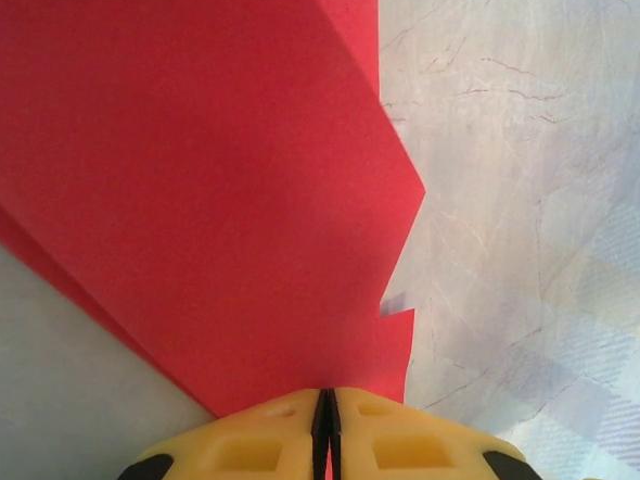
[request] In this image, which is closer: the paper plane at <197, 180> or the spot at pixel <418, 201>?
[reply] the paper plane at <197, 180>
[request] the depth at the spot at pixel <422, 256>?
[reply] 0.101 m
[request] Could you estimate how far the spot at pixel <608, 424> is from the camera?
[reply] 0.295 m
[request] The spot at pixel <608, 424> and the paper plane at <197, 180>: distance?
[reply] 0.350 m
